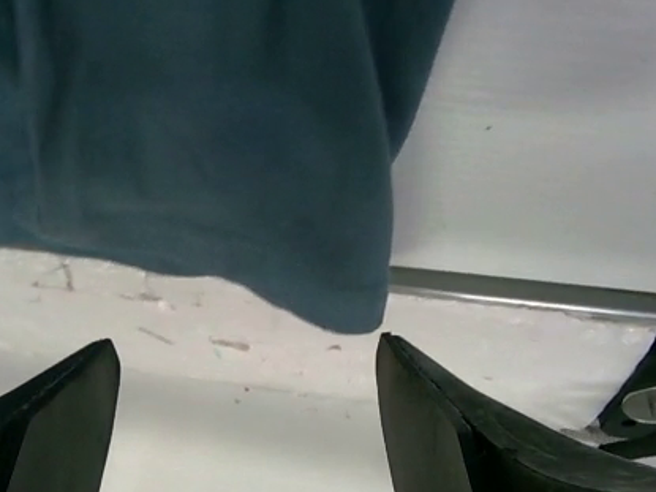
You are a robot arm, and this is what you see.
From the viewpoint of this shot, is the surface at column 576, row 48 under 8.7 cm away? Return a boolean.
False
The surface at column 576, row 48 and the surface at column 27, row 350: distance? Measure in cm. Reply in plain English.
The segment joining the surface at column 576, row 48 and the surface at column 27, row 350 has a length of 28.6 cm.
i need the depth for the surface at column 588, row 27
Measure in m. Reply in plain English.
From the lens, the surface at column 588, row 27 is about 0.174 m away.
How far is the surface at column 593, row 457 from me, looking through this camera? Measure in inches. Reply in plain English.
Along the camera's viewing axis, the surface at column 593, row 457 is 3.2 in out.
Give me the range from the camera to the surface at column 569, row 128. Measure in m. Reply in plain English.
The camera sees the surface at column 569, row 128 at a depth of 0.197 m.
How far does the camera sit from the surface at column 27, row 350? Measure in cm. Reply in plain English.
The estimated depth of the surface at column 27, row 350 from the camera is 31.5 cm.
